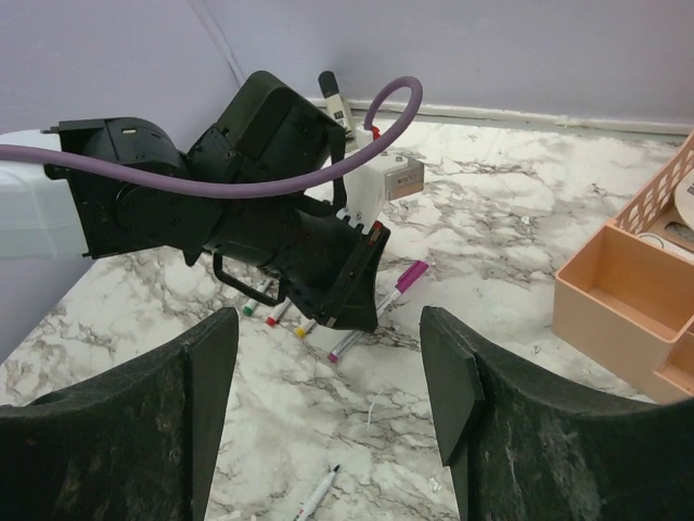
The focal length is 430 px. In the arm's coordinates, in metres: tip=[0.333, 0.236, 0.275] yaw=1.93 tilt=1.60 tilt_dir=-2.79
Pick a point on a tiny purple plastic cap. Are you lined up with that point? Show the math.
Tiny purple plastic cap: at (418, 268)
Spot straight below the gripper: (442, 489)
Gap right in the image ≈ 0.010 m (measured in the arm's xy plane; from this camera angle, the point appears left of the landing spot)
Gap up in the image ≈ 0.208 m
Image right, in the arm's axes = (cos(yaw), sin(yaw)) = (cos(1.93), sin(1.93)) = (-0.352, 0.936)
Image up, in the arm's axes = (-sin(yaw), cos(yaw)) = (-0.936, -0.352)
Move = gap right × image right + gap up × image up = 0.010 × (-0.352, 0.936) + 0.208 × (-0.936, -0.352) = (-0.198, -0.064) m
Target = tip + move = (0.333, 0.236) + (-0.198, -0.064) = (0.135, 0.172) m
Distance to move = √((-0.198)² + (-0.064)²) = 0.208 m
Lined up (within 0.02 m)? 0.208 ≥ 0.02, so no
